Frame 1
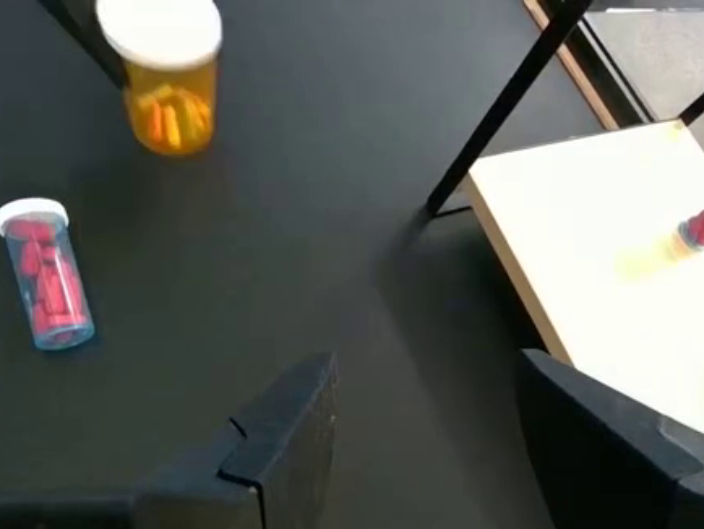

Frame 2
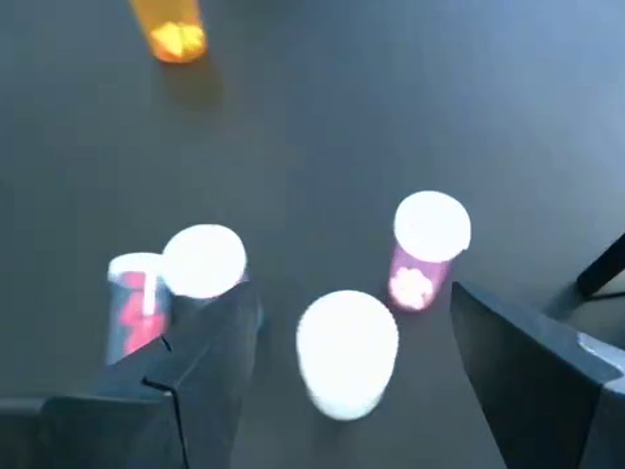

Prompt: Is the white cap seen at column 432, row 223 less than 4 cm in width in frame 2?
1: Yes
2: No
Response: 1

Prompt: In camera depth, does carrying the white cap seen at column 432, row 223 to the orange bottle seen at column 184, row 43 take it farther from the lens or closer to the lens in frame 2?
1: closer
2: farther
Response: 2

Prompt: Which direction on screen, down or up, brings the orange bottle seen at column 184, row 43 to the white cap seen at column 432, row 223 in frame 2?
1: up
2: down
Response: 2

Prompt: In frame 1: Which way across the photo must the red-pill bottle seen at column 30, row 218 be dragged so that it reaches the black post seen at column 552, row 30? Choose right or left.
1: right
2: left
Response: 1

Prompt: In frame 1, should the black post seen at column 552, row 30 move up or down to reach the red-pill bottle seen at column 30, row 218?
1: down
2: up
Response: 1

